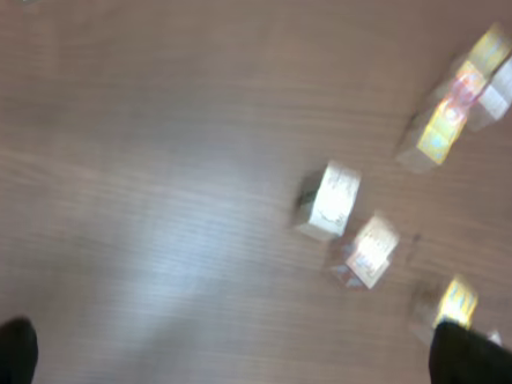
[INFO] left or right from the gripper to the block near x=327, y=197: right
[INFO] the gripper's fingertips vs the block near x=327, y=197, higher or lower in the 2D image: lower
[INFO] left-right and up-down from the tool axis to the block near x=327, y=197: right 7.9 cm; down 5.2 cm
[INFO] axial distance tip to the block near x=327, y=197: 19.7 cm
